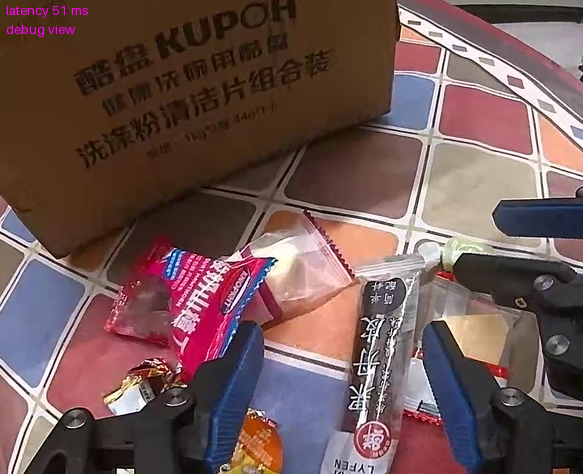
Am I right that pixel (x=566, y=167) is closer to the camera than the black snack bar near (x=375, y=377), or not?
No

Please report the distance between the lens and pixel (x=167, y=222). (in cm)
19.6 centimeters

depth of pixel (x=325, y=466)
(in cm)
11.2 centimeters

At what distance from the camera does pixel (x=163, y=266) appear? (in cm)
14.9 centimeters

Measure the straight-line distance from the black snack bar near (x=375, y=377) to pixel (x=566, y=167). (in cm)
18.9 centimeters

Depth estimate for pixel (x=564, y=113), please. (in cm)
21.4 centimeters

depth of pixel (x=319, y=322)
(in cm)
15.1 centimeters

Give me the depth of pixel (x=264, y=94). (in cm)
17.2 centimeters

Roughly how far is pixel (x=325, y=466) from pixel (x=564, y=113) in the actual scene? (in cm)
29.4 centimeters

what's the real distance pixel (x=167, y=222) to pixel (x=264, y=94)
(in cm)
8.8 centimeters

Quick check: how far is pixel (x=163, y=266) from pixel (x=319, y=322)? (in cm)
7.2 centimeters

